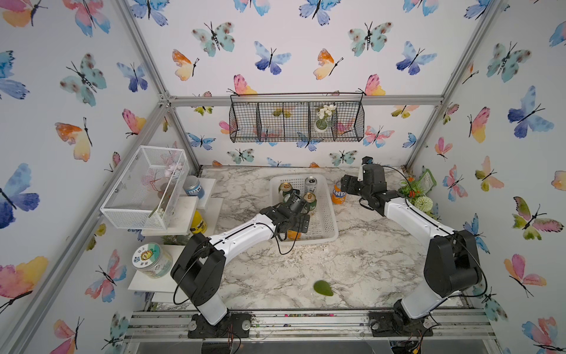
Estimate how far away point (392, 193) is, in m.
0.672
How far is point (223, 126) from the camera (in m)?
1.080
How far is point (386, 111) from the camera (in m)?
1.027
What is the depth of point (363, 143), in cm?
114.3
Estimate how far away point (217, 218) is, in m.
1.012
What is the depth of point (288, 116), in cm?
98.8
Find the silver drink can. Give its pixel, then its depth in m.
(310, 182), 0.975 m
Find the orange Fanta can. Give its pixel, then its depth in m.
(338, 196), 1.023 m
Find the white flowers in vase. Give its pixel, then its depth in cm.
(325, 113), 90.5 cm
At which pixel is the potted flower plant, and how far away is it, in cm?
(409, 189), 92.0 cm
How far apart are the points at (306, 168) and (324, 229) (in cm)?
39.4
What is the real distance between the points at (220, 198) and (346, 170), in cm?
67.7
